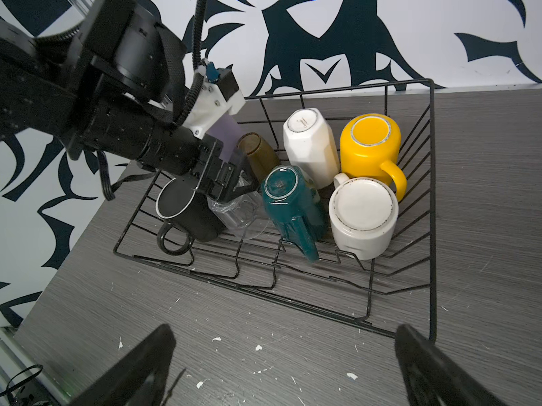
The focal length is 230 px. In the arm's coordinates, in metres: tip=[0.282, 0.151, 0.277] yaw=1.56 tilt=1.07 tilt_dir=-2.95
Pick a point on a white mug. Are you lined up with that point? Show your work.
White mug: pixel (364, 206)
Going straight down, the gripper lands at: (350, 351)
Gap right in the image ~ 0.049 m
Gap up in the image ~ 0.140 m
Image right, in the arm's axes = (cos(yaw), sin(yaw)) = (cos(1.56), sin(1.56)) = (0.011, 1.000)
Image up, in the arm's axes = (-sin(yaw), cos(yaw)) = (-1.000, 0.011)
Move = gap right * image right + gap up * image up = 0.049 * (0.011, 1.000) + 0.140 * (-1.000, 0.011) = (-0.139, 0.051) m
Goal = tip + move = (0.282, 0.151) + (-0.139, 0.051) = (0.143, 0.202) m
Length of the move = sqrt((-0.139)**2 + 0.051**2) = 0.148 m
Lined up (within 0.02 m)? 0.148 >= 0.02, so no
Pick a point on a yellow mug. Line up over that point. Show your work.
Yellow mug: pixel (371, 136)
Going straight down, the gripper lands at: (350, 351)
Gap right in the image ~ 0.076 m
Gap up in the image ~ 0.227 m
Image right, in the arm's axes = (cos(yaw), sin(yaw)) = (cos(1.56), sin(1.56)) = (0.011, 1.000)
Image up, in the arm's axes = (-sin(yaw), cos(yaw)) = (-1.000, 0.011)
Move = gap right * image right + gap up * image up = 0.076 * (0.011, 1.000) + 0.227 * (-1.000, 0.011) = (-0.226, 0.078) m
Goal = tip + move = (0.282, 0.151) + (-0.226, 0.078) = (0.056, 0.229) m
Length of the move = sqrt((-0.226)**2 + 0.078**2) = 0.239 m
Lined up before moving (within 0.02 m)? 0.239 >= 0.02, so no
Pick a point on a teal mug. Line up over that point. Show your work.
Teal mug: pixel (296, 212)
Going straight down, the gripper lands at: (350, 351)
Gap right in the image ~ -0.035 m
Gap up in the image ~ 0.143 m
Image right, in the arm's axes = (cos(yaw), sin(yaw)) = (cos(1.56), sin(1.56)) = (0.011, 1.000)
Image up, in the arm's axes = (-sin(yaw), cos(yaw)) = (-1.000, 0.011)
Move = gap right * image right + gap up * image up = -0.035 * (0.011, 1.000) + 0.143 * (-1.000, 0.011) = (-0.143, -0.033) m
Goal = tip + move = (0.282, 0.151) + (-0.143, -0.033) = (0.139, 0.118) m
Length of the move = sqrt((-0.143)**2 + (-0.033)**2) = 0.147 m
Lined up before moving (within 0.02 m)? 0.147 >= 0.02, so no
